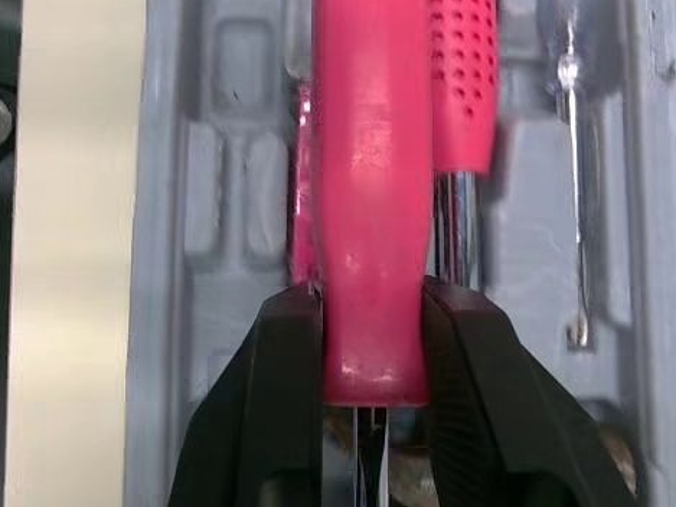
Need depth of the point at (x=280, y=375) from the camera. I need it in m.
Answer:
Roughly 0.067 m.
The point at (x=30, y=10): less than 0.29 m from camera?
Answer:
Yes.
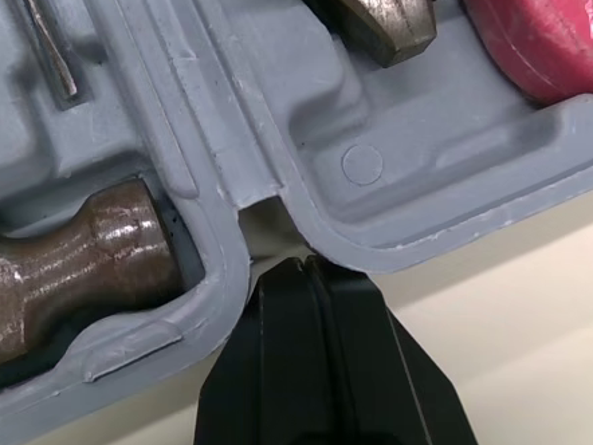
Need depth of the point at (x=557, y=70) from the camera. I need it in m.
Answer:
Roughly 0.097 m.
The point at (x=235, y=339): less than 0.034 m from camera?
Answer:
No.
